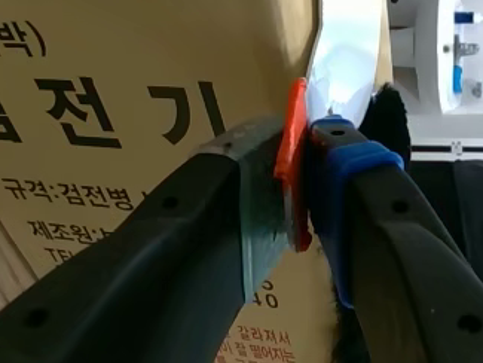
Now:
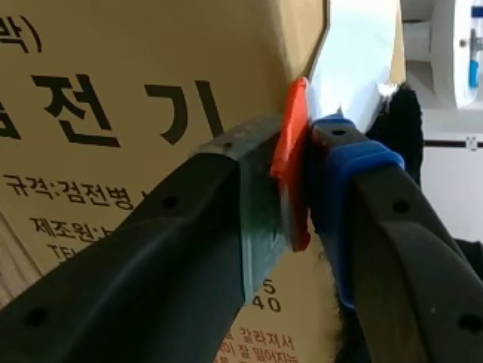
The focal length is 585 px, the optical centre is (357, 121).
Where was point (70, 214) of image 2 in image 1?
[69, 217]
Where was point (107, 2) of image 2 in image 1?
[110, 5]
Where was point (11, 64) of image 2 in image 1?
[14, 68]
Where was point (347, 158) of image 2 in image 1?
on the gripper
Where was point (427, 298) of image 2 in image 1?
on the gripper
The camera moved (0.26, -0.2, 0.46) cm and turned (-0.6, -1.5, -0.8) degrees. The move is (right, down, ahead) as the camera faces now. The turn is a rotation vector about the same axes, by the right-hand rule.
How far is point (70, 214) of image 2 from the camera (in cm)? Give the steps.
Match in image 1: (69, 217)
Lens distortion: small
Without the rotation = (69, 217) rotated by (0.6, 1.5, 0.8) degrees = (87, 206)
Disparity in x = 87 - 70 = 17 px
Pixels from centre = 87 - 357 = -270 px
Depth = (focal length * move right - pixels from centre * move ahead) / disparity = (585 * 0.26 - (-270) * 0.46) / 17 = (152.1 - (-124.2)) / 17 = 276.3 / 17 = 16.3 cm
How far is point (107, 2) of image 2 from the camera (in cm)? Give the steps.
Match in image 1: (110, 5)
Lens distortion: small
Without the rotation = (110, 5) rotated by (0.6, 1.5, 0.8) degrees = (129, -3)
Disparity in x = 129 - 107 = 22 px
Pixels from centre = 129 - 357 = -228 px
Depth = (focal length * move right - pixels from centre * move ahead) / disparity = (585 * 0.26 - (-228) * 0.46) / 22 = (152.1 - (-104.88)) / 22 = 256.98 / 22 = 11.7 cm
